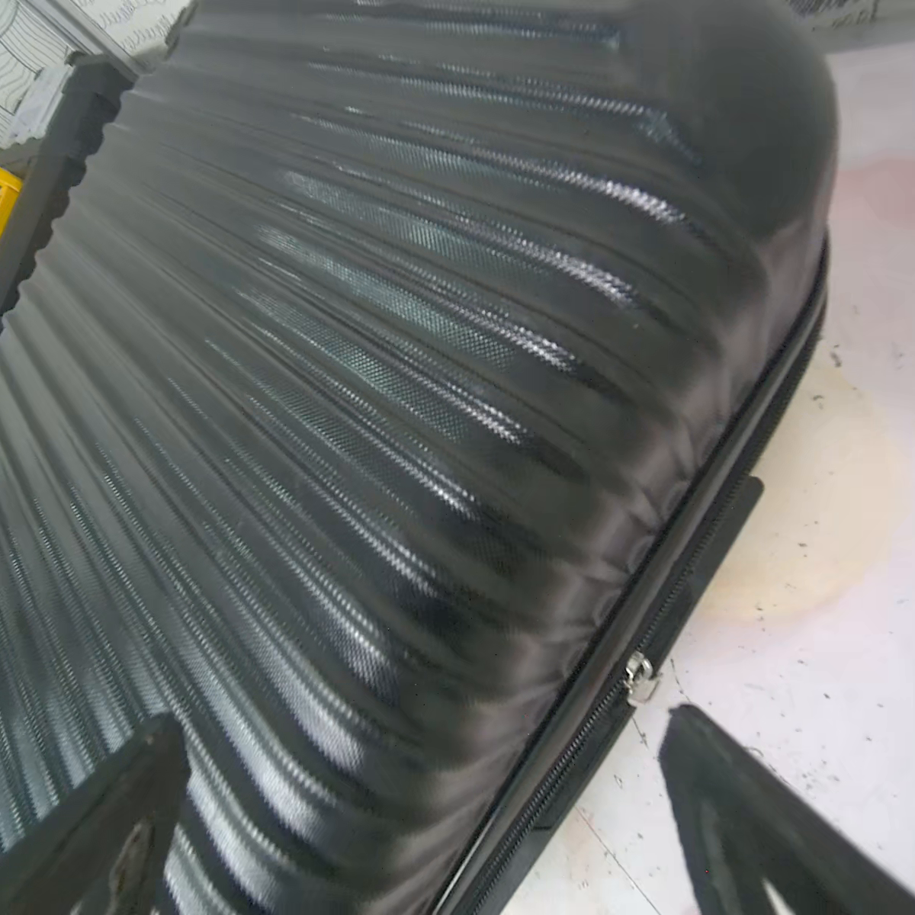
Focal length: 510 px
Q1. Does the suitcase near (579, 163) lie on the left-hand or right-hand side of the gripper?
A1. right

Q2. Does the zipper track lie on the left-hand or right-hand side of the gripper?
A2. right

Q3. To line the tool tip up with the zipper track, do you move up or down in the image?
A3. down

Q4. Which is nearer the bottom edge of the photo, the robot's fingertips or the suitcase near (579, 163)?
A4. the robot's fingertips

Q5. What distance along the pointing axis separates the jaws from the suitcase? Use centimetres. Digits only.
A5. 6.8

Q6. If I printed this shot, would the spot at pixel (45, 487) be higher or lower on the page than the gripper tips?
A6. higher

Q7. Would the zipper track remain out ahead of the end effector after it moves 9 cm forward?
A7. no

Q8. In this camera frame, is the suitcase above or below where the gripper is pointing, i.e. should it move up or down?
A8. up

